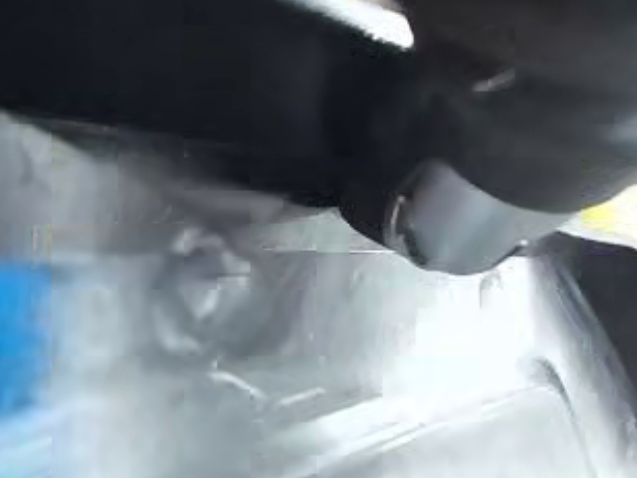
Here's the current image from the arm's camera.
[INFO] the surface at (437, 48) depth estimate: 3.4 in
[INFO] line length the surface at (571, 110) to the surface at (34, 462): 3.7 in
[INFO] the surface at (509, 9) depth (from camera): 2.9 in
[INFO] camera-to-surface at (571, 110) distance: 3.4 in
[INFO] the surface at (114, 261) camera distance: 4.4 in
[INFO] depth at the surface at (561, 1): 2.7 in
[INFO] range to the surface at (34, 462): 3.9 in
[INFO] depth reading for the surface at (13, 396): 3.9 in
